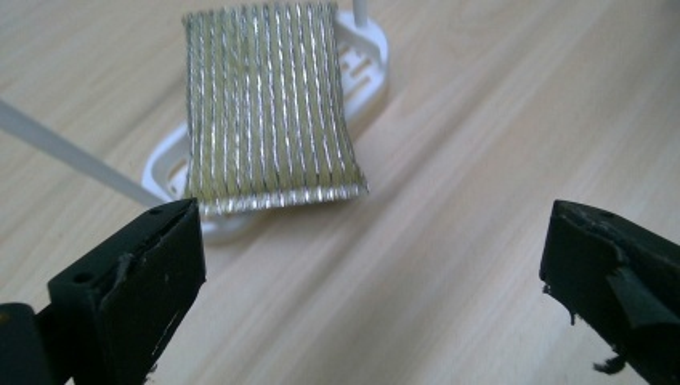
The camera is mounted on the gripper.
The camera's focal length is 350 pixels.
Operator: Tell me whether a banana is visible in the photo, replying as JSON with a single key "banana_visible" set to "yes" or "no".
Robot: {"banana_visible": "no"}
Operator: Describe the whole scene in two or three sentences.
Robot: A rectangular pad with silver and yellowish-green stripes rests on a white slotted holder, on a light wood-grain surface. Two worn black gripper fingers reach in from the lower left and lower right. The rest of the surface in view is mostly clear.
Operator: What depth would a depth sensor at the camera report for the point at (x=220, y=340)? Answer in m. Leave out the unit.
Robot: 0.18
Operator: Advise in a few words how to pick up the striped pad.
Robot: Pinch opposite edges gently and lift.
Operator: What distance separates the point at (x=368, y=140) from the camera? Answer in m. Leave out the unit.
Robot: 0.21
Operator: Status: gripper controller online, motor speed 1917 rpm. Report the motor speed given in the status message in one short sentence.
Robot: The motor speed is 1917 rpm.
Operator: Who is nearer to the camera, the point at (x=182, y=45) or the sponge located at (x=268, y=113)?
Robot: sponge located at (x=268, y=113)
